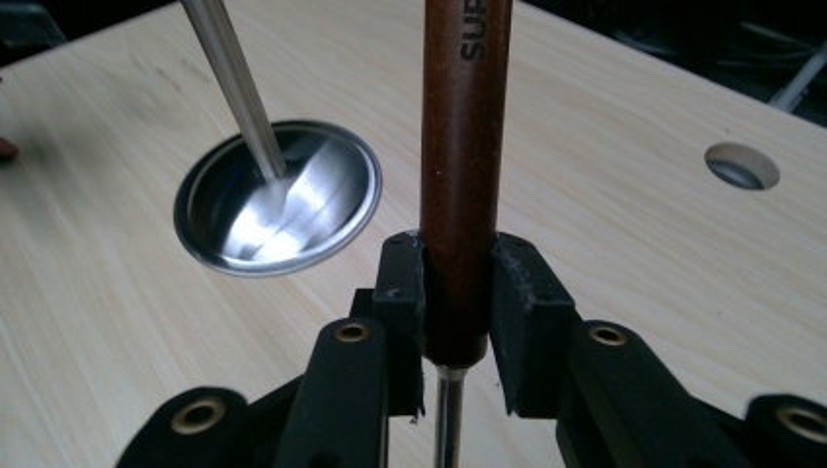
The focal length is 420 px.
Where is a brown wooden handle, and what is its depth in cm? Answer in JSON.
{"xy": [467, 24], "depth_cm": 7.8}
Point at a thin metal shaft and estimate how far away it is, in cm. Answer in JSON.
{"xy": [236, 94], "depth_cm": 23.9}
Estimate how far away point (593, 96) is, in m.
0.359
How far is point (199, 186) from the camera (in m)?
0.311
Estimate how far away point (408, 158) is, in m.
0.325
